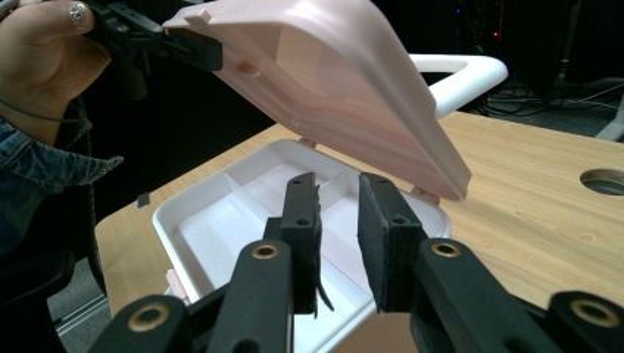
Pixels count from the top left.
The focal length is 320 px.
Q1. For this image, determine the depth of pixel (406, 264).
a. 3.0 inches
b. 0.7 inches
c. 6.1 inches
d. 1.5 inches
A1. a

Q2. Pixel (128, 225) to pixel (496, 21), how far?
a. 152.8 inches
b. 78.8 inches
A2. b

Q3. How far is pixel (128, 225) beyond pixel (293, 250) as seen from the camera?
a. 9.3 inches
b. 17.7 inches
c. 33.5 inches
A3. b

